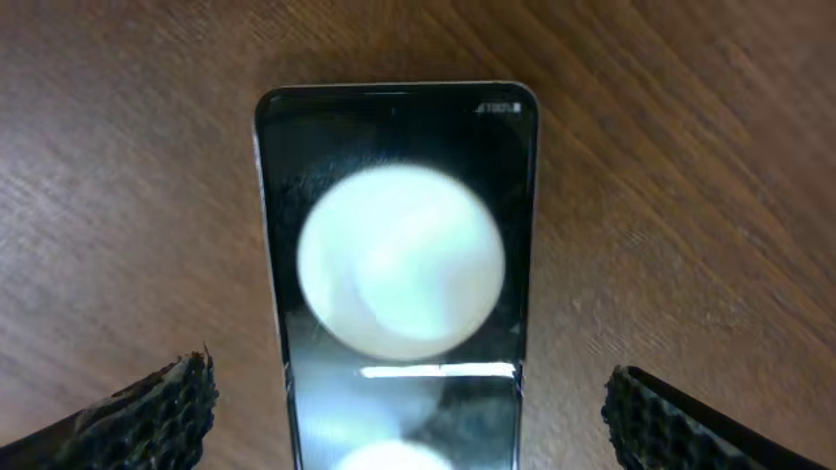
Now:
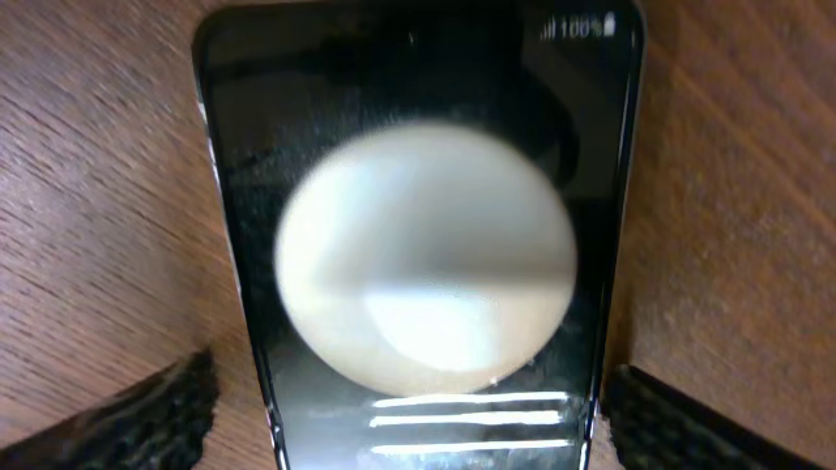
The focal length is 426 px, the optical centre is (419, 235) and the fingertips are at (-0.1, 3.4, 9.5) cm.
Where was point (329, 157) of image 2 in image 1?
[338, 184]
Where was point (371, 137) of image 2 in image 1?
[366, 172]
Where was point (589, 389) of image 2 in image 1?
[518, 355]
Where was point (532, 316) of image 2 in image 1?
[474, 300]
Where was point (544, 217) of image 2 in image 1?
[480, 227]
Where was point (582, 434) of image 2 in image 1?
[514, 393]
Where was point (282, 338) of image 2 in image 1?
[298, 313]
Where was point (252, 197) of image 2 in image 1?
[285, 210]
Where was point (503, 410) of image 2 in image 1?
[457, 371]
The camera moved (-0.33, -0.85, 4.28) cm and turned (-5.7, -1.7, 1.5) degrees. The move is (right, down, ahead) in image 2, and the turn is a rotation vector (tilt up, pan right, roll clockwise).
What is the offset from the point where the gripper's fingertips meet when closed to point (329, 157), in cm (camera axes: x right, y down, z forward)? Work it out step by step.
Same point in image 1: (338, 184)
Lens distortion: small
Corrected for the turn = (338, 184) rotated by (5.7, 1.7, -1.5) degrees = (348, 143)
Parallax in x = 348 - 329 = 19 px
Pixels from centre = 348 - 419 = -71 px
Depth = (focal length * move right - pixels from centre * move ahead) / parallax = (426 * (-0.33) - (-71) * 4.28) / 19 = (-140.58 - (-303.88)) / 19 = 163.3 / 19 = 8.6 cm
Right of the camera = (x - centre x) * depth / focal length = (329 - 419) * 8.6 / 426 = -1.8 cm
Down from the camera = (y - centre y) * depth / focal length = (157 - 235) * 8.6 / 426 = -1.6 cm
Offset = (right, down, depth) - fingertips = (-1.8, -1.6, 8.6) - (-0.1, 3.4, 9.5) = (-1.7, -5.0, -0.9) cm
Between the fingers? no
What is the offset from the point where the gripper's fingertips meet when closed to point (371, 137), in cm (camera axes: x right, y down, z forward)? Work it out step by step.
Same point in image 1: (366, 172)
Lens distortion: small
Corrected for the turn = (366, 172) rotated by (5.7, 1.7, -1.5) degrees = (376, 129)
Parallax in y = 129 - 137 = -8 px, too small to triangulate
Depth: about 7.6 cm
Right of the camera = (x - centre x) * depth / focal length = (371 - 419) * 7.6 / 426 = -0.9 cm
Down from the camera = (y - centre y) * depth / focal length = (137 - 235) * 7.6 / 426 = -1.7 cm
Offset = (right, down, depth) - fingertips = (-0.9, -1.7, 7.6) - (-0.1, 3.4, 9.5) = (-0.8, -5.1, -1.9) cm
Between the fingers? no
